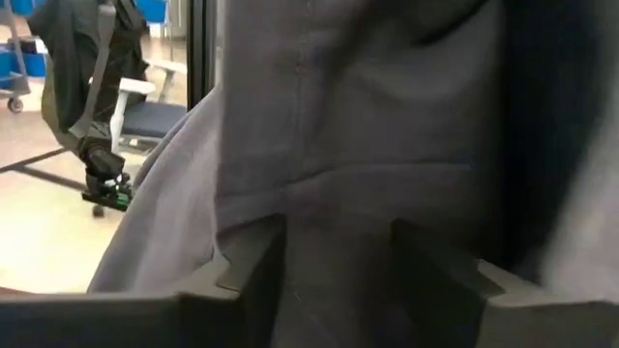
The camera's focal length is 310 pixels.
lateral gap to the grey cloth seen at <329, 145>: Left by 0.5 cm.
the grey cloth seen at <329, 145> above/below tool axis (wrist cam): Up by 3.0 cm.
